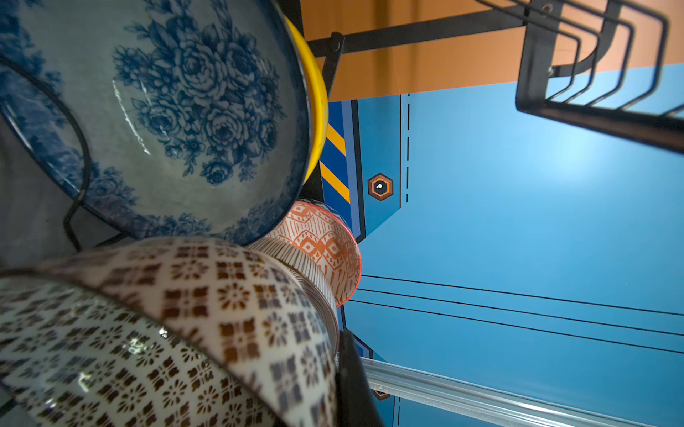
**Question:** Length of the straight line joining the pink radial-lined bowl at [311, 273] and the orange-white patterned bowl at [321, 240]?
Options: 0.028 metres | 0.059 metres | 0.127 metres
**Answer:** 0.127 metres

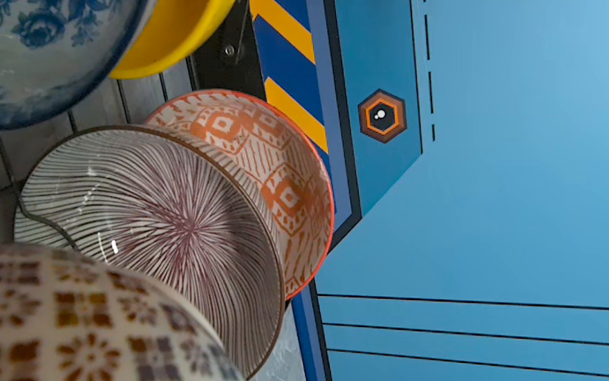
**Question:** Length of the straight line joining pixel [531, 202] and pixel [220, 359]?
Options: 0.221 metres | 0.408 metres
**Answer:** 0.408 metres

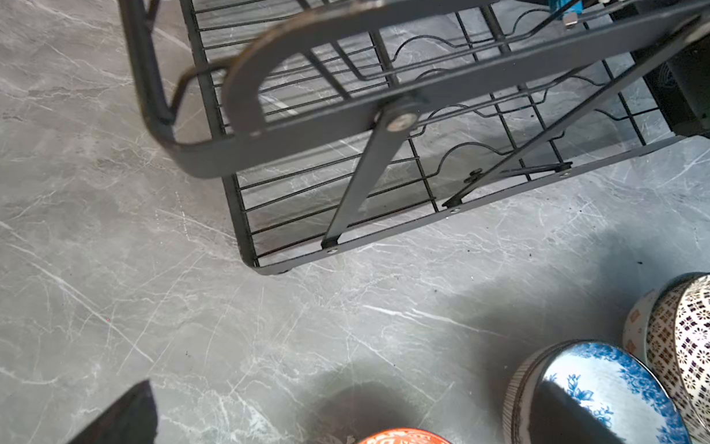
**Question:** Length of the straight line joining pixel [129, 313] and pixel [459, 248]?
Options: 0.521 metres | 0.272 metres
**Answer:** 0.272 metres

